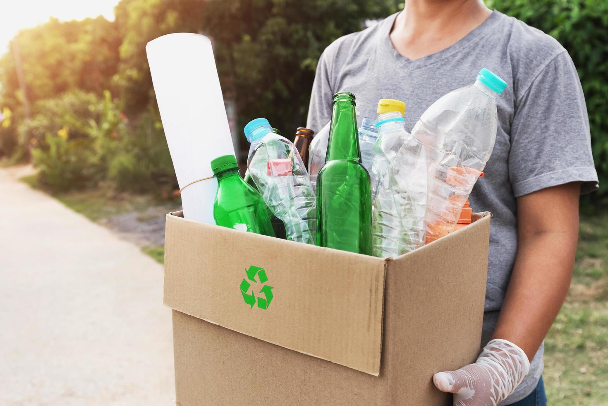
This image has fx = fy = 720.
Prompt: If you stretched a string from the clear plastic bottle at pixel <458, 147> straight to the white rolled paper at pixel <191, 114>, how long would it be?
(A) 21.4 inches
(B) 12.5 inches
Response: (B)

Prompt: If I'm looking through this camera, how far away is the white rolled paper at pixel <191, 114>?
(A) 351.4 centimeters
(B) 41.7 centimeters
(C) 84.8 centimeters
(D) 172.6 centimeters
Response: (C)

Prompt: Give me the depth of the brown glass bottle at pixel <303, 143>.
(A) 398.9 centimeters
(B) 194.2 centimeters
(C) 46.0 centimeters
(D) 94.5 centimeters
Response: (D)

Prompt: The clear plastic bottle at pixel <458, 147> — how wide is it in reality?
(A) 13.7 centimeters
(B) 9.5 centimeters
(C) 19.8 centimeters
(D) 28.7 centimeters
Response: (B)

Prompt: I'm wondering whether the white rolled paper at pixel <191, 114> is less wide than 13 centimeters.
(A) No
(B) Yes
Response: (B)

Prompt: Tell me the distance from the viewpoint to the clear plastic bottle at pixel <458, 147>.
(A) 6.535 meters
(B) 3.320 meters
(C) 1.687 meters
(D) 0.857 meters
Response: (D)

